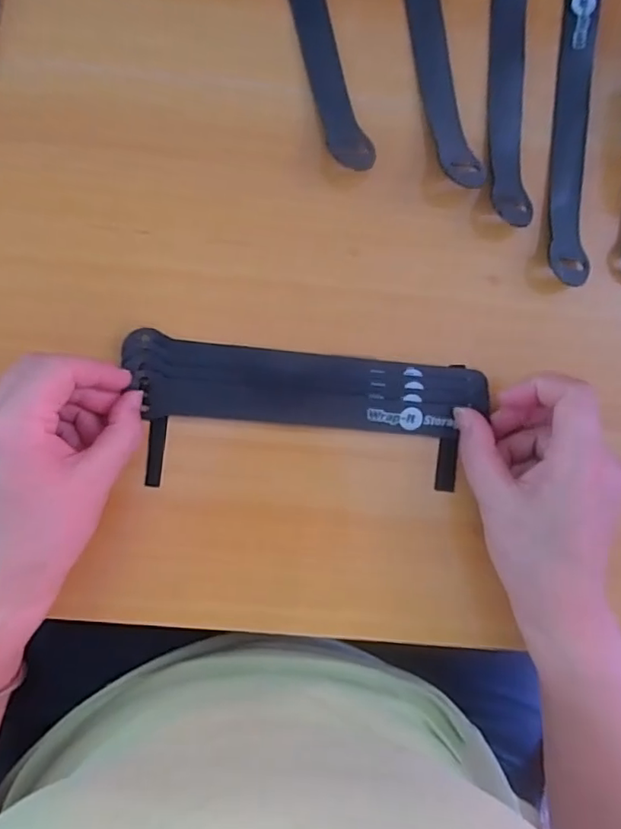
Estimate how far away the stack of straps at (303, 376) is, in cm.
31.8
